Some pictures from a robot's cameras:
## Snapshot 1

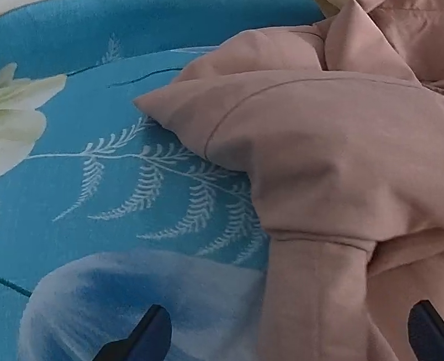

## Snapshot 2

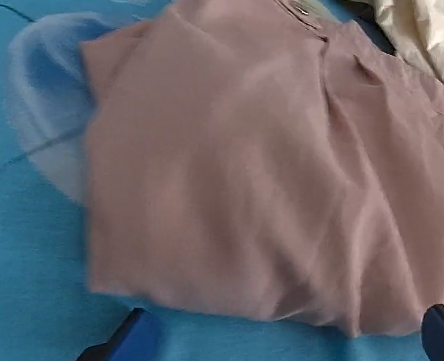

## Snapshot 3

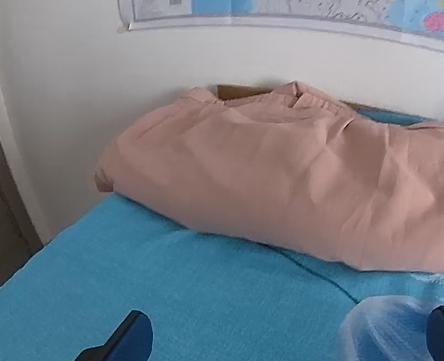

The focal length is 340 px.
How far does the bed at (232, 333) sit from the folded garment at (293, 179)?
About 12.9 cm
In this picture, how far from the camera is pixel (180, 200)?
About 29.7 cm
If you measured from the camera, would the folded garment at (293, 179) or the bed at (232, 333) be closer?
The bed
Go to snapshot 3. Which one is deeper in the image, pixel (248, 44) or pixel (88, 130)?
Pixel (88, 130)
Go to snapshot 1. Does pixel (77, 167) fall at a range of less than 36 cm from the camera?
Yes
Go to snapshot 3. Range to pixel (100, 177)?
About 37.4 cm
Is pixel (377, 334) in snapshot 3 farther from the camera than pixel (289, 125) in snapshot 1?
Yes
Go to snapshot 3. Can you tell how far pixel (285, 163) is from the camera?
About 27.7 cm
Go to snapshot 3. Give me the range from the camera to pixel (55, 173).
About 94.2 cm
